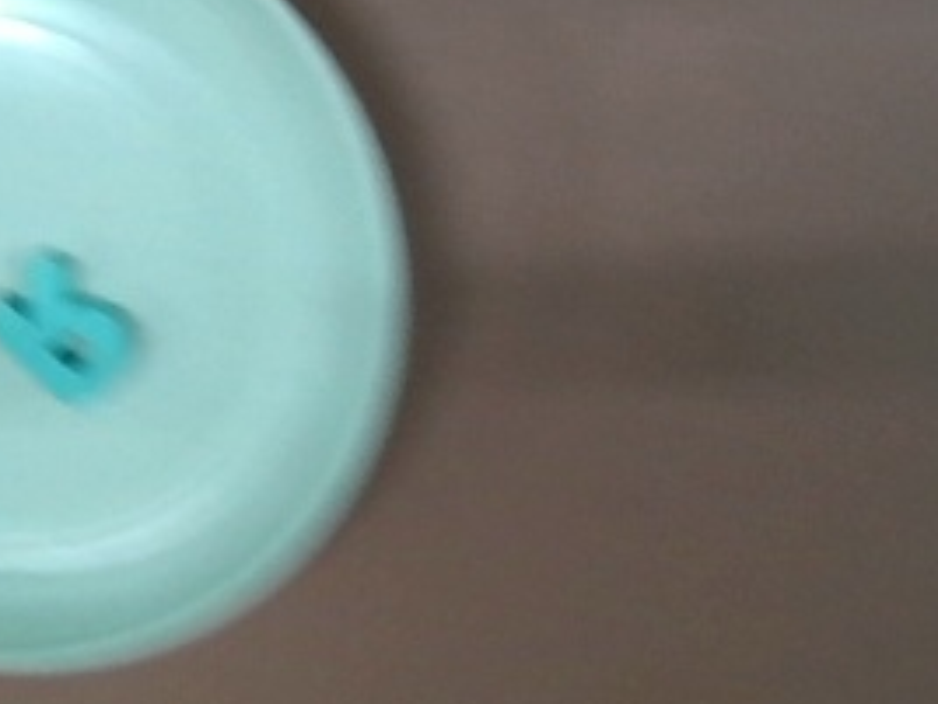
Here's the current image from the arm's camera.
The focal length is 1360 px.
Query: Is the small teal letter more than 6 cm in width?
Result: no
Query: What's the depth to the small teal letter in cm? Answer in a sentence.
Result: Along the camera's viewing axis, the small teal letter is 32.7 cm out.
